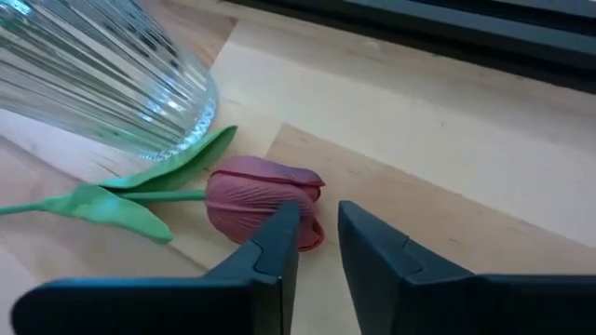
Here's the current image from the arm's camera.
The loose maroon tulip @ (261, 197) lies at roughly 11 centimeters from the camera.
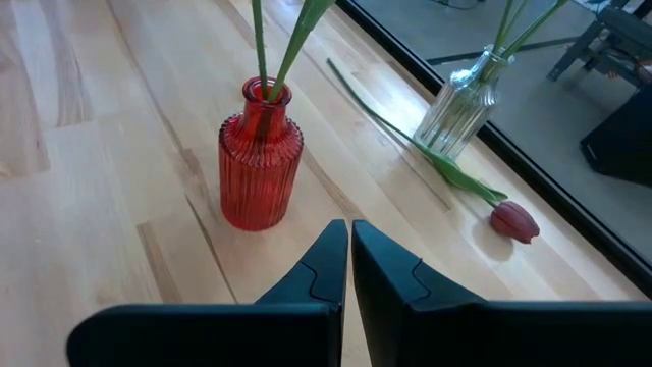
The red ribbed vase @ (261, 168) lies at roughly 22 centimeters from the camera.
